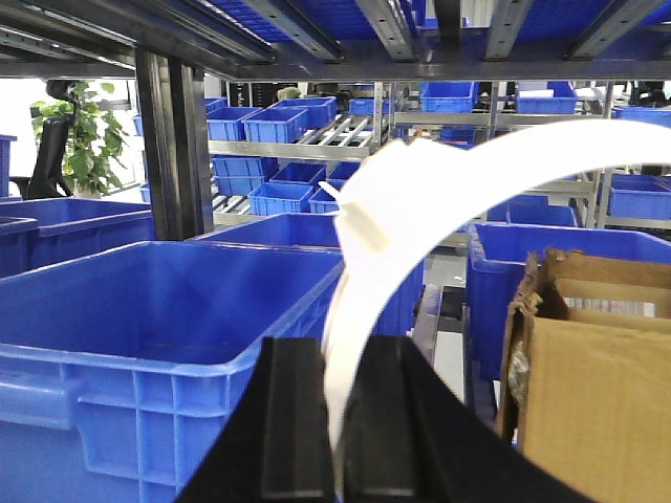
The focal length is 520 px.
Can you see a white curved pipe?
Yes.
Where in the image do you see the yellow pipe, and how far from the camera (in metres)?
I can't spot any yellow pipe.
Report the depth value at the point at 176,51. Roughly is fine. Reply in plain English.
The distance between the camera and the point at 176,51 comes out to 0.87 metres.
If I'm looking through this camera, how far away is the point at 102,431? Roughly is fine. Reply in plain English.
The estimated depth of the point at 102,431 from the camera is 0.33 metres.
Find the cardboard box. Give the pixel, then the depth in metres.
597,388, 0.36 metres
